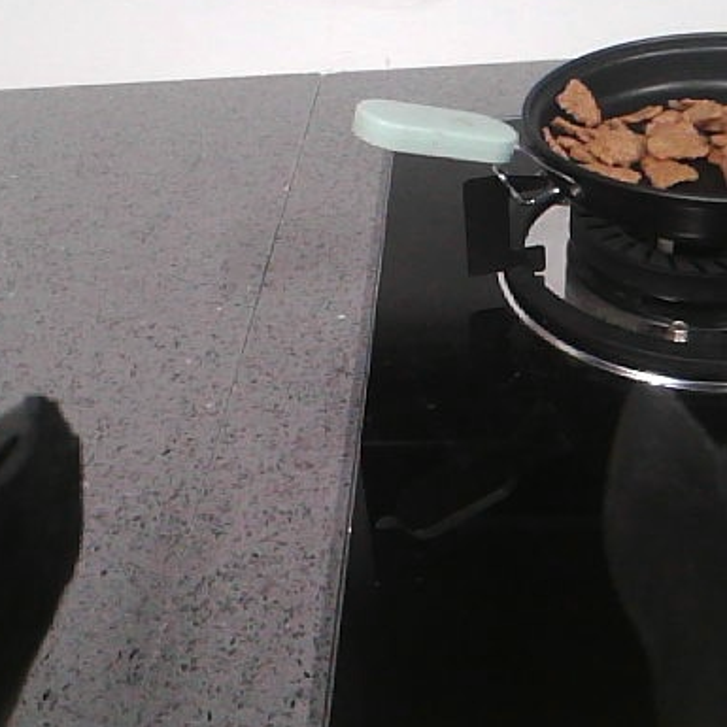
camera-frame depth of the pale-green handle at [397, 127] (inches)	13.1
